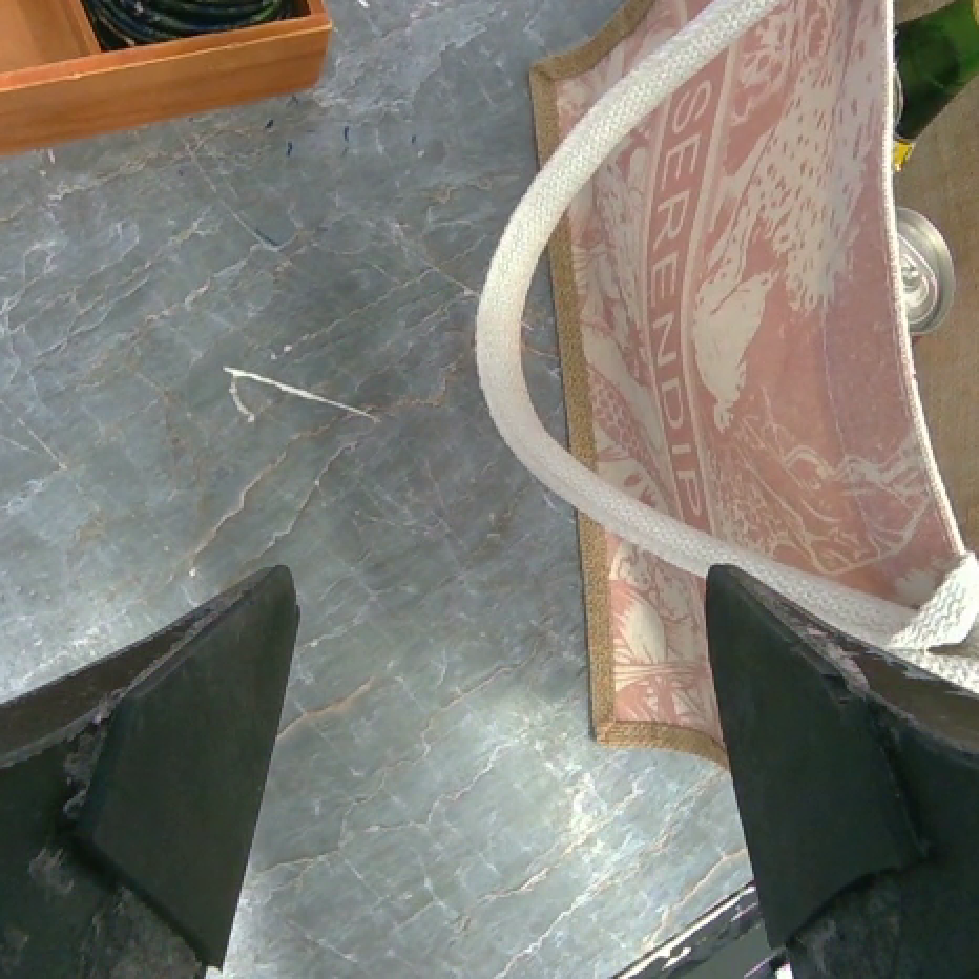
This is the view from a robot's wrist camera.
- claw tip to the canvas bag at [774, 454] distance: 11.1 centimeters
